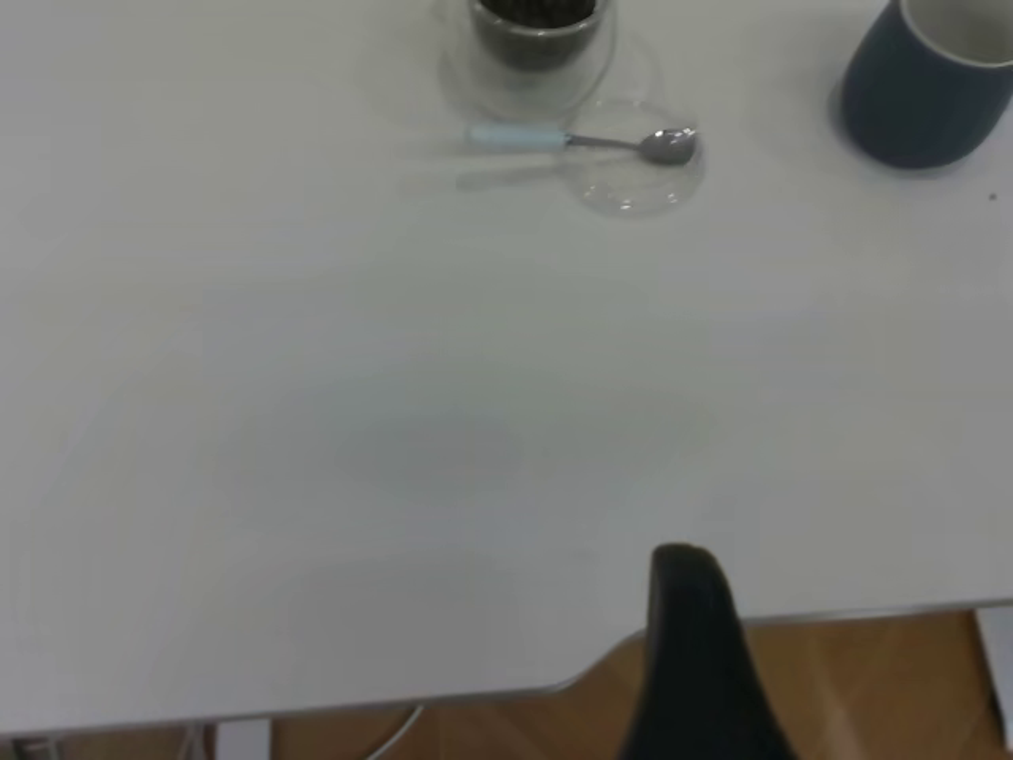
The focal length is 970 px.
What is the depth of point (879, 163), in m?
0.60
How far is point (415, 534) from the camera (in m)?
0.48
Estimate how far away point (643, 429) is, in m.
0.51
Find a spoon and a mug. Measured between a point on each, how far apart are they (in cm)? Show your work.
Spoon: pixel (670, 146), depth ≈ 58.4 cm
Mug: pixel (926, 87), depth ≈ 53.2 cm
Gap across the image ≈ 13.2 cm
Depth gap = 58.4 - 53.2 = 5.2 cm
Straight-line distance = √(gap across the image² + depth gap²) = √(13.2² + 5.2²) = 14.2 cm
